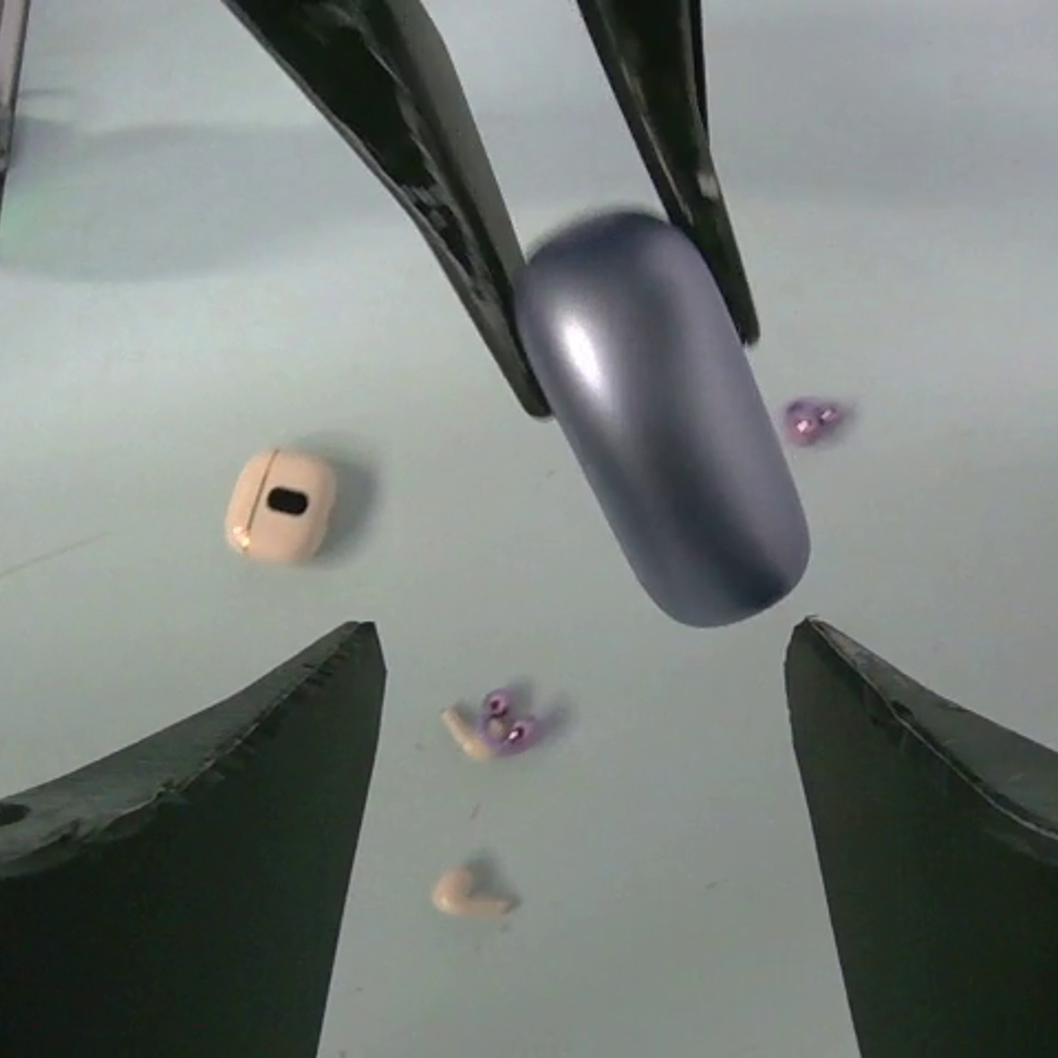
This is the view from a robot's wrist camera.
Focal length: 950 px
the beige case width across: 4.5 cm
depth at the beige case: 43.2 cm
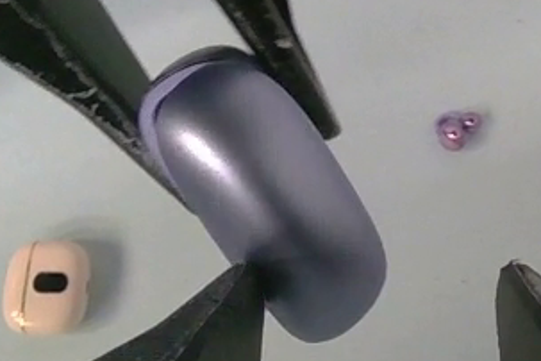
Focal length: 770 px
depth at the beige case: 42.6 cm
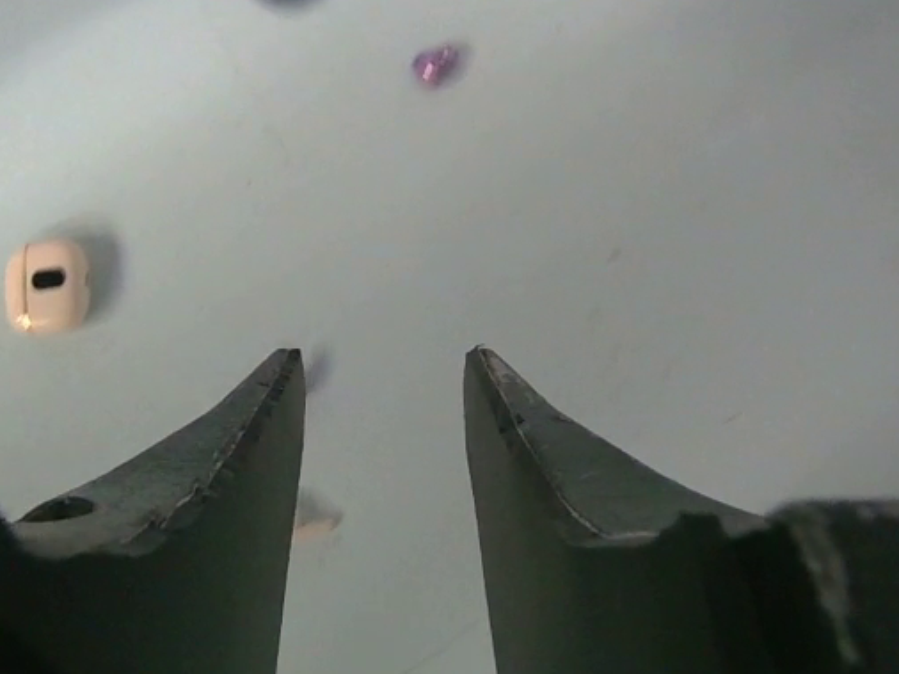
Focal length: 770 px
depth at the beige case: 42.0 cm
